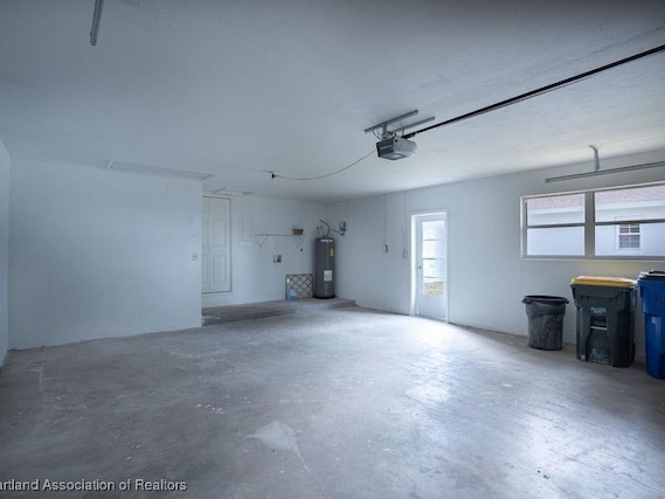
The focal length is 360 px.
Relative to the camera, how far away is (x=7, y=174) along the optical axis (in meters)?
4.68

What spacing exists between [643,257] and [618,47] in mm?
3245

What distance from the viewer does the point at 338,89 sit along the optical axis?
2744mm

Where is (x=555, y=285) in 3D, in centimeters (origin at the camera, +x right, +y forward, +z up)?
(326, 504, -53)

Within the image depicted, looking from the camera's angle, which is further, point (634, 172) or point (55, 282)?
point (55, 282)

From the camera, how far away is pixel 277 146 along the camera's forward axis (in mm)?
4276

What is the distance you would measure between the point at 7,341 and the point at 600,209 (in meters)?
8.04

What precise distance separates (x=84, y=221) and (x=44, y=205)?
19.3 inches

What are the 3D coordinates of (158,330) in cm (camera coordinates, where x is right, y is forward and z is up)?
(-283, 595, -131)

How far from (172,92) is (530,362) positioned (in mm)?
4616

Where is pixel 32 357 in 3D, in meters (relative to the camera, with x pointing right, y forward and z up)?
(-3.74, 4.62, -1.34)

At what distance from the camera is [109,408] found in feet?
10.2

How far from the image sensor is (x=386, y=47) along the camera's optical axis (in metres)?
2.19

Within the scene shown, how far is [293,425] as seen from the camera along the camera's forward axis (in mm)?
2727

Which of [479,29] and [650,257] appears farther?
[650,257]

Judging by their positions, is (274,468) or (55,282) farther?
(55,282)

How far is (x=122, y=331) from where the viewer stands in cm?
565

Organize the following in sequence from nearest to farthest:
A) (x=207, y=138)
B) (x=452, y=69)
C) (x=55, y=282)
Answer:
(x=452, y=69) < (x=207, y=138) < (x=55, y=282)

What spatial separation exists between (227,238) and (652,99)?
714 centimetres

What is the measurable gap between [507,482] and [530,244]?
4196mm

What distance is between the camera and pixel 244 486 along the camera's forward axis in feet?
6.69

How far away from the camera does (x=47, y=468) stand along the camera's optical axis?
7.48ft

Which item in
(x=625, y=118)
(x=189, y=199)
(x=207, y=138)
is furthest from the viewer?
(x=189, y=199)
